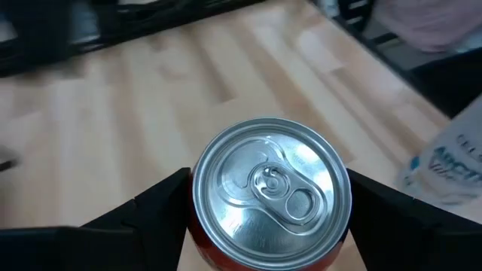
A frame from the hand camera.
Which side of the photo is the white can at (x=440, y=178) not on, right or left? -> left
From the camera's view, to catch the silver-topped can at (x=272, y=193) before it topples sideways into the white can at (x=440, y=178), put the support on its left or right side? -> right
